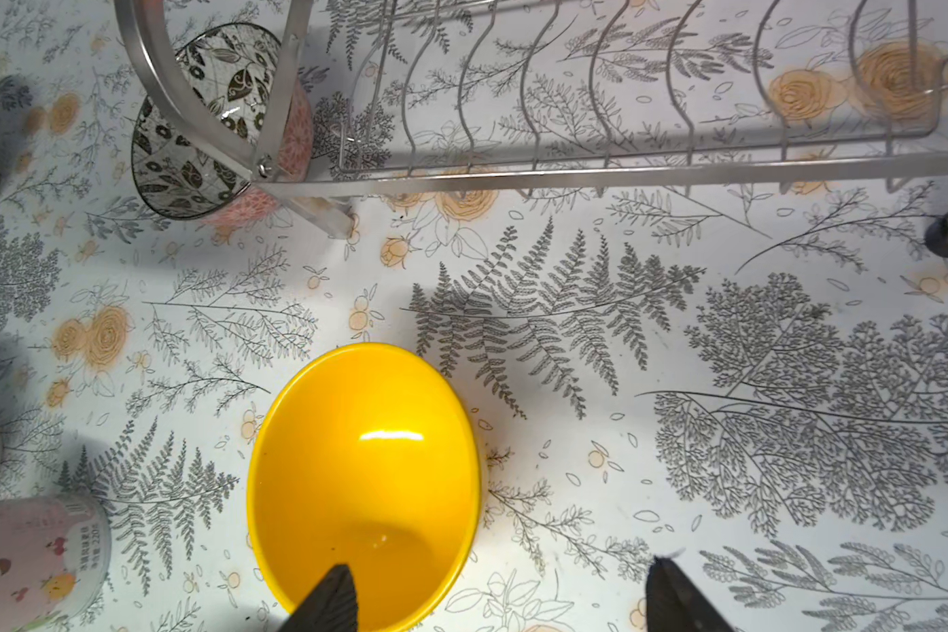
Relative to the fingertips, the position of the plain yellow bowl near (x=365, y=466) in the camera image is higher.
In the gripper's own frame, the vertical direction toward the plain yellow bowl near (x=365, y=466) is down.
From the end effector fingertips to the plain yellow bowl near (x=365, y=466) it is 6.5 in.
